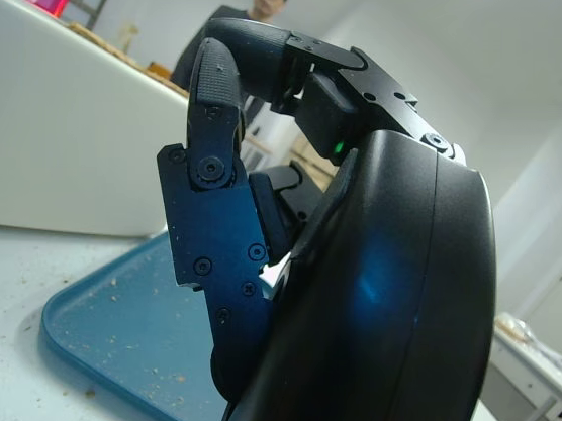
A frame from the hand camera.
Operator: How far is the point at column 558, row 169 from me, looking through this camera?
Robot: 9.5 feet
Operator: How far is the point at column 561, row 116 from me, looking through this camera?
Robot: 9.1 feet
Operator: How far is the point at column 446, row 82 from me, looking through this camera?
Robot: 9.7 feet
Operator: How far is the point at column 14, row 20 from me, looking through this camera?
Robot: 0.6 feet
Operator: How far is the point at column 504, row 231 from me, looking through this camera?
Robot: 9.9 feet
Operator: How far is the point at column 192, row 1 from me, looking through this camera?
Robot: 8.6 feet
